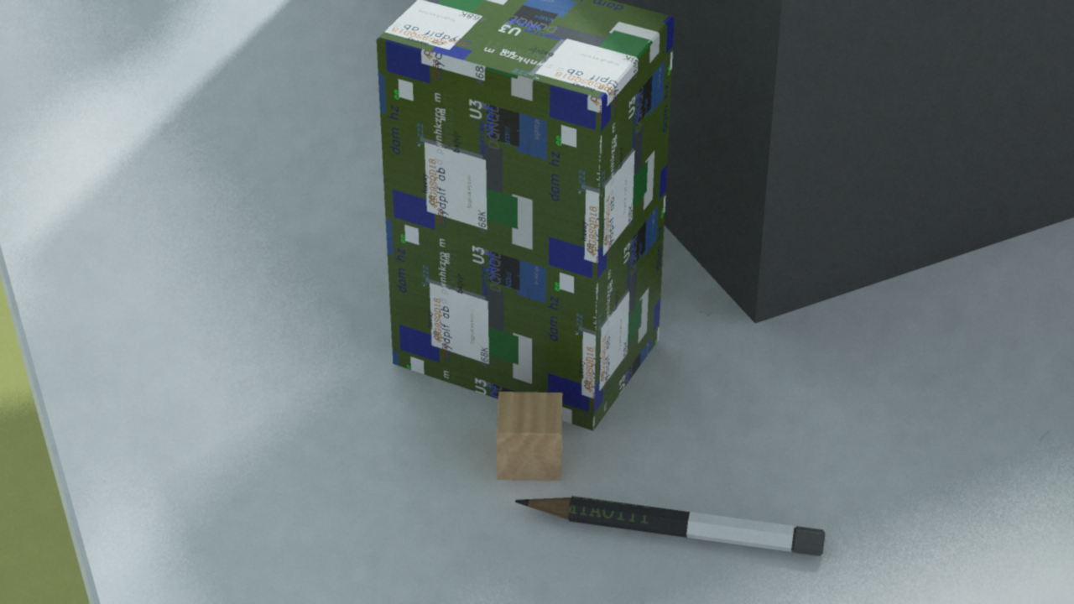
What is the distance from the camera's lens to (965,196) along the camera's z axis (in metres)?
0.94

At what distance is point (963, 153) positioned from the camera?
927 mm

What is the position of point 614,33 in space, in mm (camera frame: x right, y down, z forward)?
(29, -100, 809)

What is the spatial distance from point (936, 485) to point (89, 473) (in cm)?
33.1

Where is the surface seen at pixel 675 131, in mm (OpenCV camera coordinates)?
(60, -74, 944)

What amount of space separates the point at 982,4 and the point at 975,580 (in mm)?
235

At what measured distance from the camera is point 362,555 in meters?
0.82

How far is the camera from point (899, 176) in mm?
916

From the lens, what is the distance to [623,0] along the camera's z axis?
37.52 inches

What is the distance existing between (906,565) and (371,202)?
0.31 meters

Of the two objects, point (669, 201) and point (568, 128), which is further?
point (669, 201)

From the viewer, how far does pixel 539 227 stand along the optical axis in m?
0.82

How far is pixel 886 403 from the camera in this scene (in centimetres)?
88.7

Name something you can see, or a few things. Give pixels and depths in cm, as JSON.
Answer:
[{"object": "cube", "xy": [529, 436], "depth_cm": 83.6}]

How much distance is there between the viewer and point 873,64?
34.28 inches

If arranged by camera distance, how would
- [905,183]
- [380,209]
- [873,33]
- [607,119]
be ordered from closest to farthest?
1. [607,119]
2. [873,33]
3. [905,183]
4. [380,209]

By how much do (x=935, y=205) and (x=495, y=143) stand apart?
0.23 m

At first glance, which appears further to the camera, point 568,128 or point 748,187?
point 748,187
